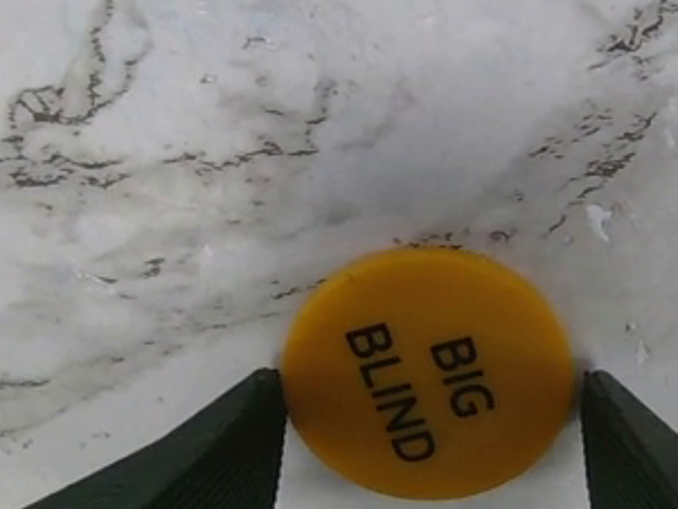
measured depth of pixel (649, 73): 12.3 centimeters
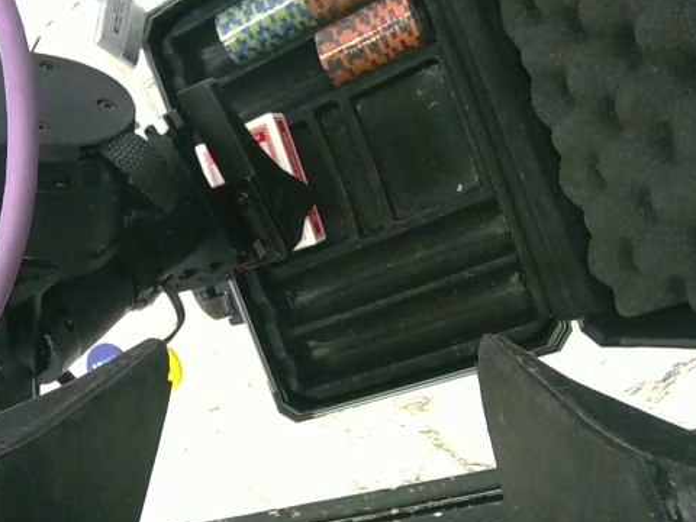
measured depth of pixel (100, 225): 20.4 centimeters
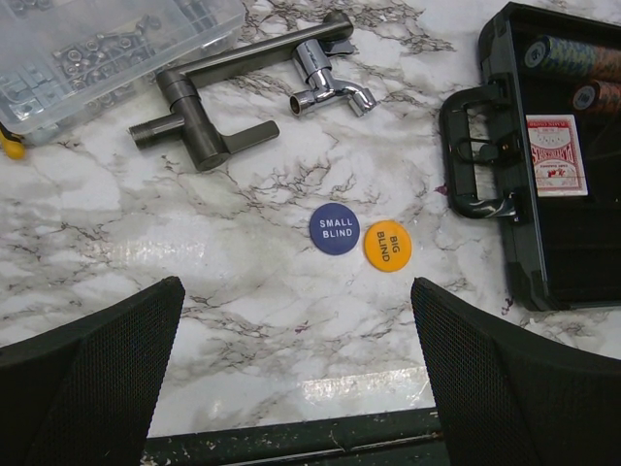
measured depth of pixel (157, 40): 32.5 centimeters
